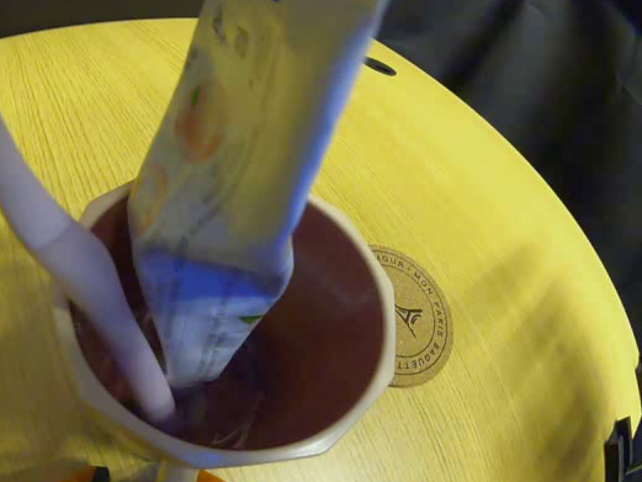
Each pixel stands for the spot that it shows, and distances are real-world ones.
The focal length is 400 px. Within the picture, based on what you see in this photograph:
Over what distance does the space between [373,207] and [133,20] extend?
0.335m

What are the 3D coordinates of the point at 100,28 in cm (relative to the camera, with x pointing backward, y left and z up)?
(-31.0, 18.8, 26.2)

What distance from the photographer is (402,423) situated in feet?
0.617

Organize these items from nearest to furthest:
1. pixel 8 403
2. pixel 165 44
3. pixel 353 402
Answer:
pixel 353 402 → pixel 8 403 → pixel 165 44

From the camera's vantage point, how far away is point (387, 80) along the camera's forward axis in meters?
0.457

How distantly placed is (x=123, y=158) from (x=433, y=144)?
0.298 meters

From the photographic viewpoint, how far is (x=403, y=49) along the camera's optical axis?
63.6cm

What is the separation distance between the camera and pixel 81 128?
0.705ft

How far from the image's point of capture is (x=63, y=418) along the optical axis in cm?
11.7

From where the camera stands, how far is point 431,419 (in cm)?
19.9

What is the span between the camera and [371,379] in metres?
0.087

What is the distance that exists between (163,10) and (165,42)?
0.073 m

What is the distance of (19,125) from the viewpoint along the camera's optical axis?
0.647ft

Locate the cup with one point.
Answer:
(223, 440)

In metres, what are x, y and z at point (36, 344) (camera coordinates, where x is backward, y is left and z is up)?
(-0.128, 0.118, -0.049)

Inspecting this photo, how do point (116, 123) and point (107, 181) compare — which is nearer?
point (107, 181)

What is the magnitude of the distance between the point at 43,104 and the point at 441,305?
31.2 cm

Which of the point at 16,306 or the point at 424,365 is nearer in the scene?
the point at 16,306
